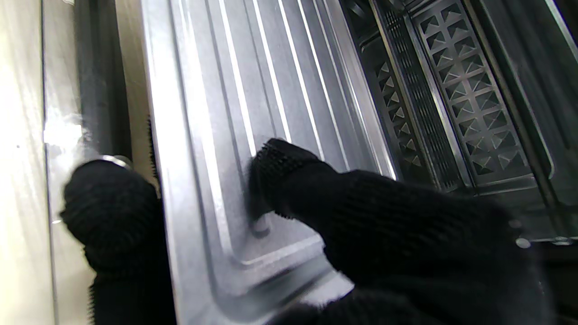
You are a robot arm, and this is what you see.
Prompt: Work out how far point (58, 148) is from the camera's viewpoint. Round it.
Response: I'd estimate 11 cm.

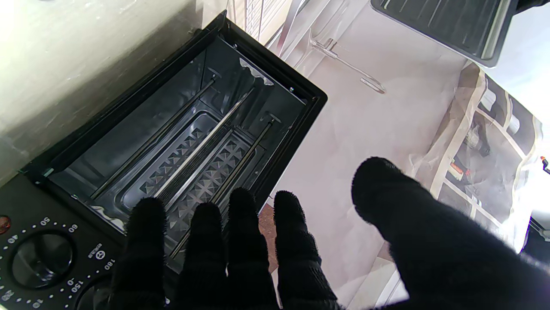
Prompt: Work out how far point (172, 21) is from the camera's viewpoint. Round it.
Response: I'd estimate 26 cm.

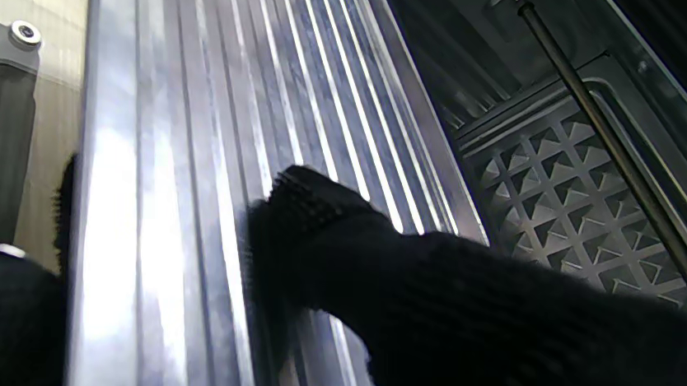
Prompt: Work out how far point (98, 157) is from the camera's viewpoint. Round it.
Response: I'd estimate 7 cm.

